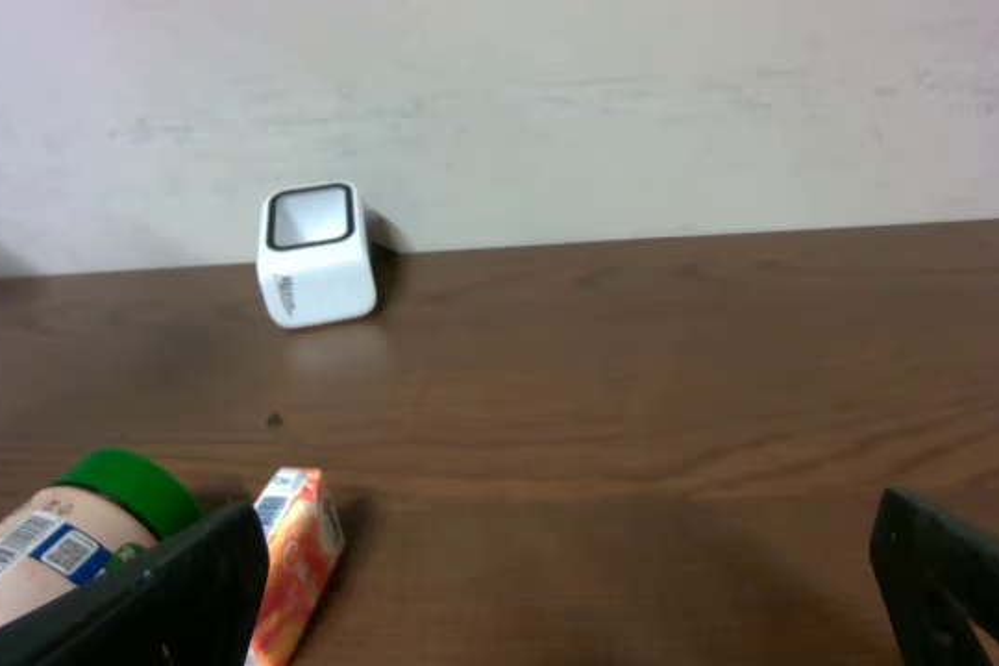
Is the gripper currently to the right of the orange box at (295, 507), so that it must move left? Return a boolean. true
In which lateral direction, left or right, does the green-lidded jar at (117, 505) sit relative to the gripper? left
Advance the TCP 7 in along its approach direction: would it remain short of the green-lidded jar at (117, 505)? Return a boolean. false
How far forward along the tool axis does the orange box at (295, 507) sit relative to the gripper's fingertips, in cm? about 12.9 cm
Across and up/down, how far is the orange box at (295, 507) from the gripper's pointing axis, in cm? 11.4 cm left and 10.4 cm down
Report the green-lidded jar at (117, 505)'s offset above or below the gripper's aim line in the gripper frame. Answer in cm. 10.4 cm down
